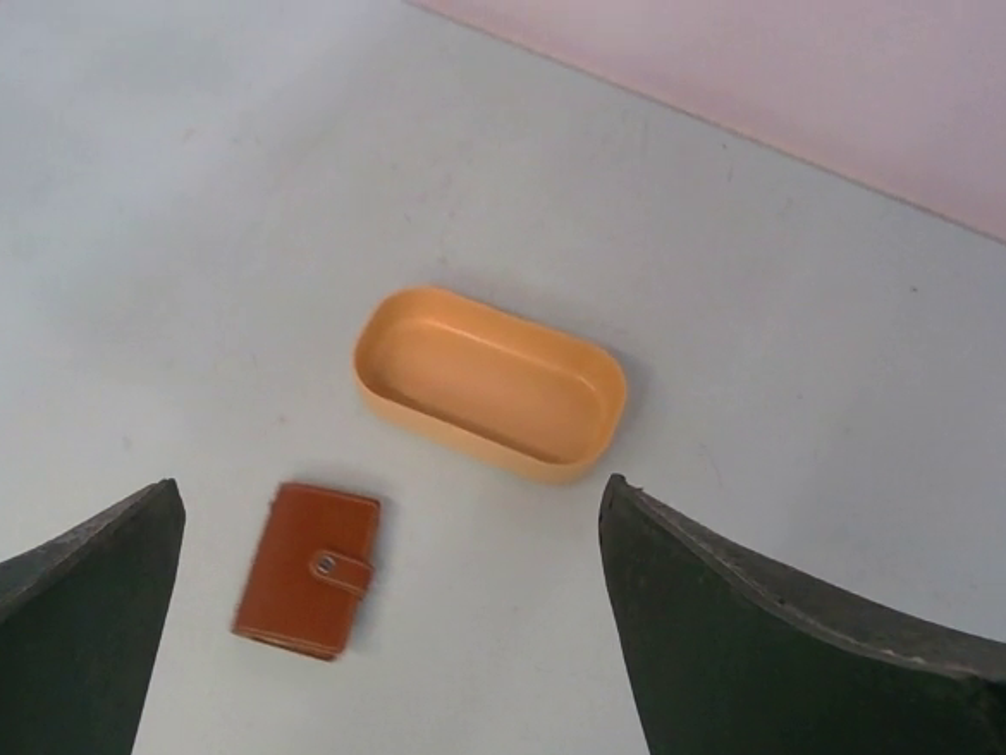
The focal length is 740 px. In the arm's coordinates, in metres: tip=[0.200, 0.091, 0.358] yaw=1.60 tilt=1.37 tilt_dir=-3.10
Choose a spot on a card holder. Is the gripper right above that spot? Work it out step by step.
Card holder: at (312, 571)
Where the gripper would land: (417, 698)
Error right in the image ≈ -0.066 m
Error up in the image ≈ 0.074 m
Image right, in the arm's axes = (cos(yaw), sin(yaw)) = (cos(1.60), sin(1.60)) = (-0.029, 1.000)
Image up, in the arm's axes = (-sin(yaw), cos(yaw)) = (-1.000, -0.029)
Move = error right × image right + error up × image up = -0.066 × (-0.029, 1.000) + 0.074 × (-1.000, -0.029) = (-0.072, -0.068) m
New position = tip + move = (0.200, 0.091) + (-0.072, -0.068) = (0.128, 0.023) m
Length of the move = √((-0.072)² + (-0.068)²) = 0.099 m
Lined up (within 0.02 m)? 0.099 ≥ 0.02, so no
